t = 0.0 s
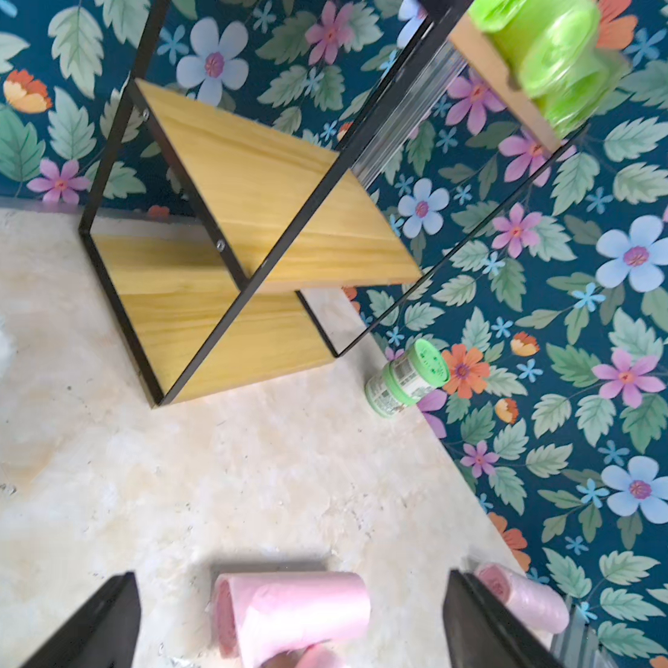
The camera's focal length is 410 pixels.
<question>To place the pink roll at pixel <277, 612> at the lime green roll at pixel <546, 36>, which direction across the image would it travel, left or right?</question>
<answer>Right</answer>
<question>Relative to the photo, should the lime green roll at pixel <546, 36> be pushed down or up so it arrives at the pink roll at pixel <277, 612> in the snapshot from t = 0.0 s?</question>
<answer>Down</answer>
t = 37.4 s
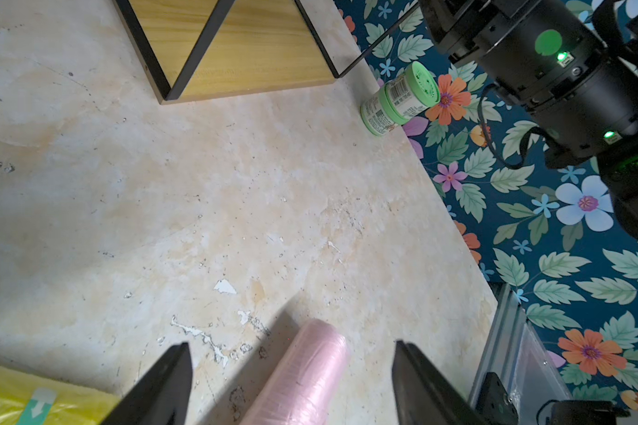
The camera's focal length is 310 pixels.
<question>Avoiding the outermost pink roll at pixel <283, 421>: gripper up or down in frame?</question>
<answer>Up</answer>
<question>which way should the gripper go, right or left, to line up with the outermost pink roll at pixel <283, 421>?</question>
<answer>Left</answer>
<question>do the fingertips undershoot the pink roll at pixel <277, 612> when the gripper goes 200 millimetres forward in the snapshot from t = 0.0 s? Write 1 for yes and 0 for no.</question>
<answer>0</answer>
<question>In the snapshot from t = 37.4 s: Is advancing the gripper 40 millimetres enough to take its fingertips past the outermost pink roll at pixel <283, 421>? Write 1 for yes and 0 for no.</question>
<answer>0</answer>
